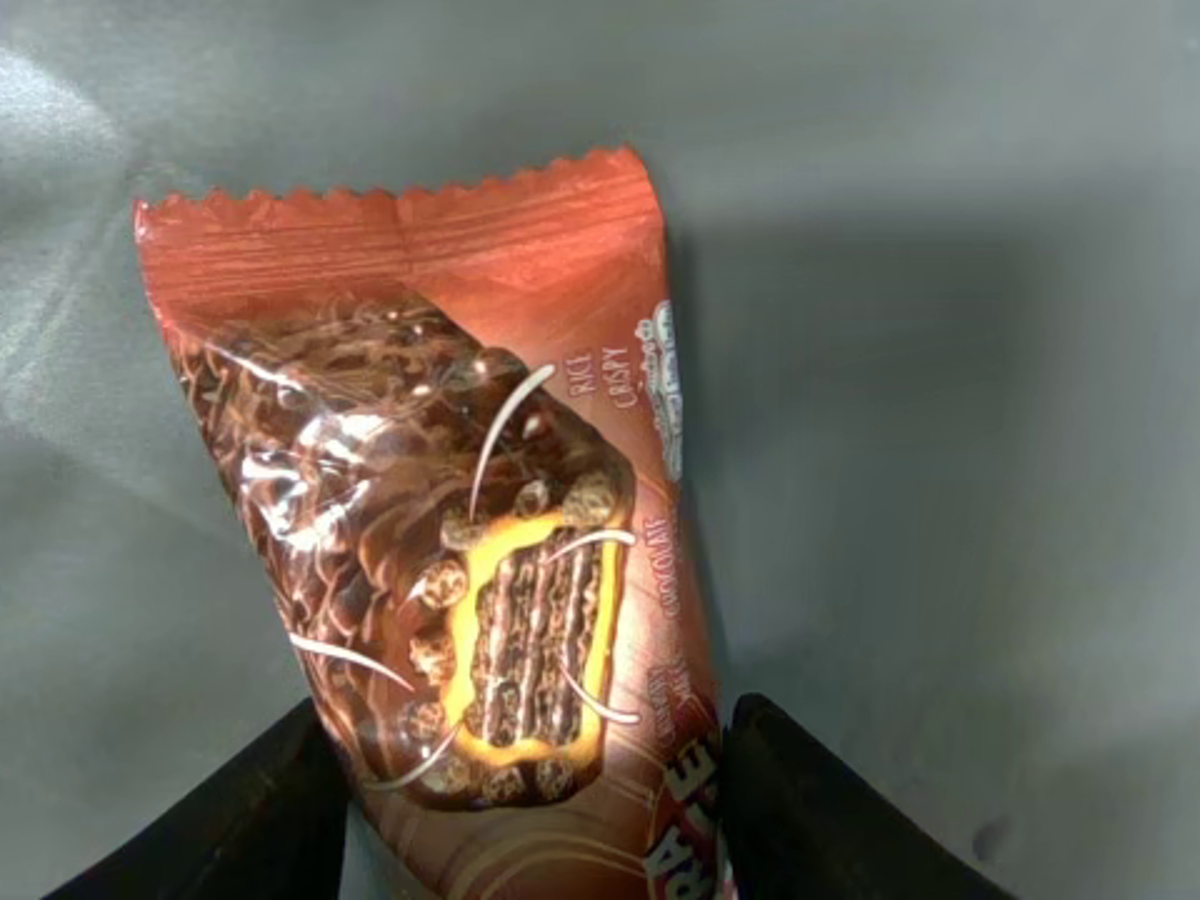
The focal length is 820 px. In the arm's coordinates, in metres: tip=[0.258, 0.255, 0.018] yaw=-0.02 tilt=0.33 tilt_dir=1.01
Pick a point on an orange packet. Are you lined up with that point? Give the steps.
Orange packet: at (418, 336)
Going straight down, the gripper lands at: (520, 738)
Error right in the image ≈ -0.012 m
Error up in the image ≈ 0.047 m
Image right, in the arm's axes = (cos(yaw), sin(yaw)) = (cos(-0.02), sin(-0.02)) = (1.000, -0.020)
Image up, in the arm's axes = (-sin(yaw), cos(yaw)) = (0.020, 1.000)
Move = error right × image right + error up × image up = -0.012 × (1.000, -0.020) + 0.047 × (0.020, 1.000) = (-0.011, 0.047) m
Goal = tip + move = (0.258, 0.255) + (-0.011, 0.047) = (0.247, 0.302) m
Length of the move = √((-0.011)² + 0.047²) = 0.048 m
Lined up (within 0.02 m)? 0.048 ≥ 0.02, so no
